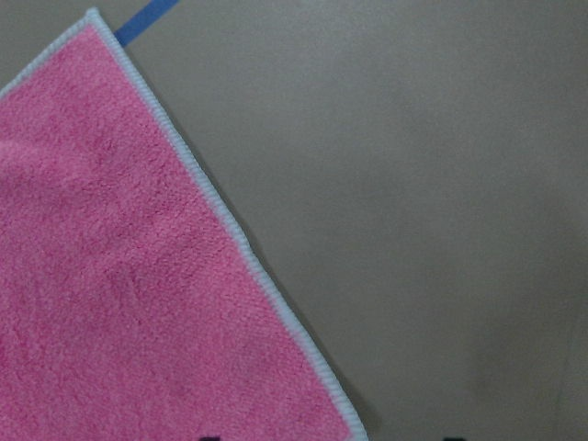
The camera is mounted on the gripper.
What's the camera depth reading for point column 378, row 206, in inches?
7.0 inches
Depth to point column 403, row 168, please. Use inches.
6.9 inches
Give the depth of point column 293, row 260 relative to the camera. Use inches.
7.2 inches
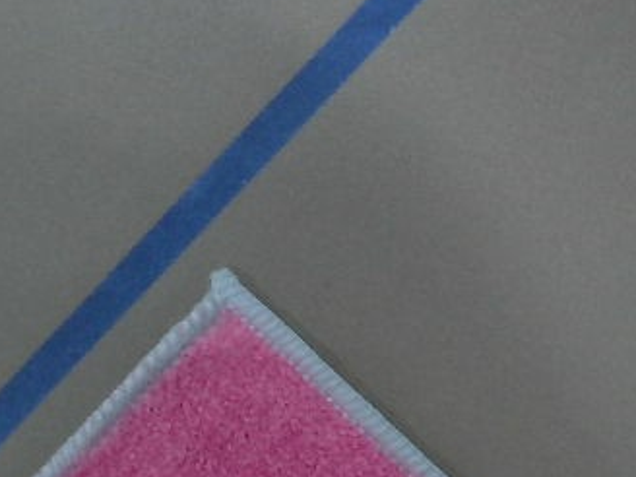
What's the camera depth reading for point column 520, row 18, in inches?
8.5 inches
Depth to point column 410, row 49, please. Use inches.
8.6 inches
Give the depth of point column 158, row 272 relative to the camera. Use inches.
8.8 inches
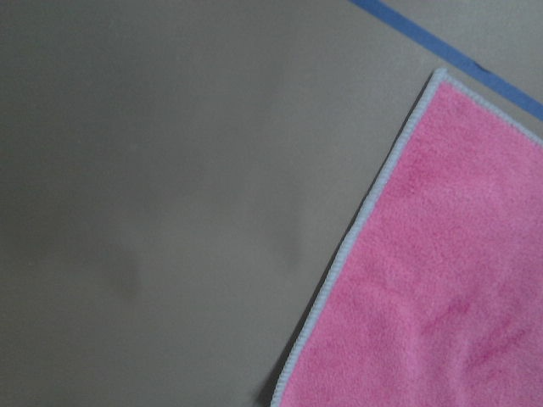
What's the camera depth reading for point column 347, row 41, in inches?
9.1 inches
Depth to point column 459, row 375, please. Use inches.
9.8 inches
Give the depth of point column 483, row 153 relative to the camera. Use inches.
9.8 inches
